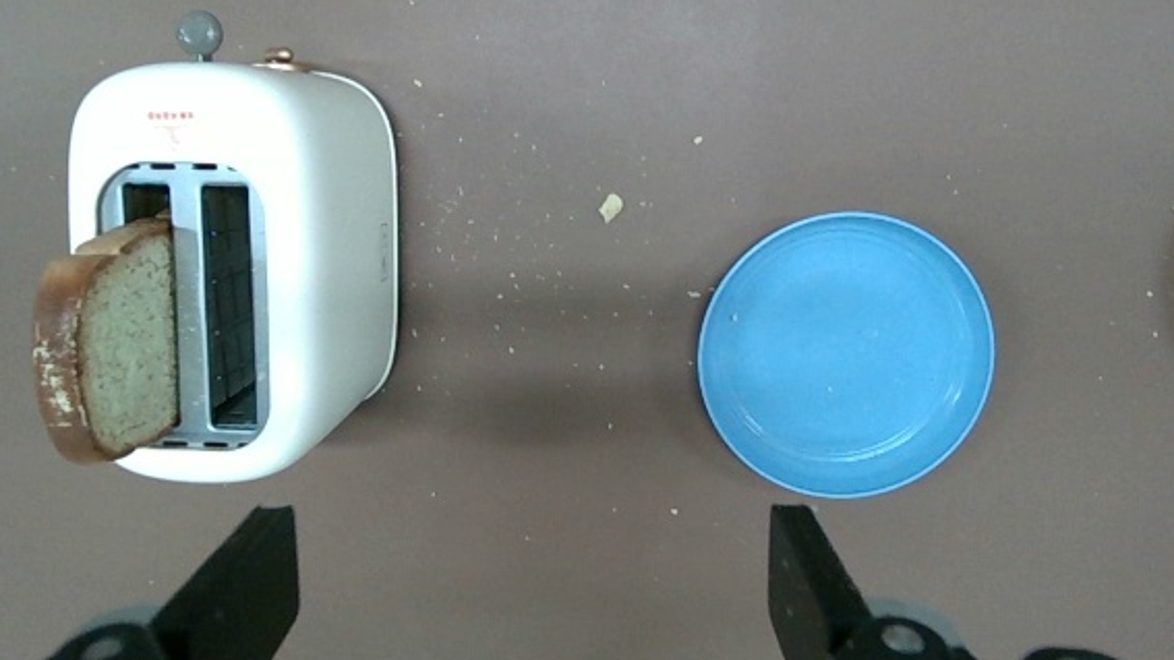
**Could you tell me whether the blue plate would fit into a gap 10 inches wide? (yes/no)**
yes

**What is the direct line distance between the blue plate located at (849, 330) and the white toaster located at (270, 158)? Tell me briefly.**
15 inches or so.

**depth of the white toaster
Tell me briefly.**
Estimated at 16 inches.

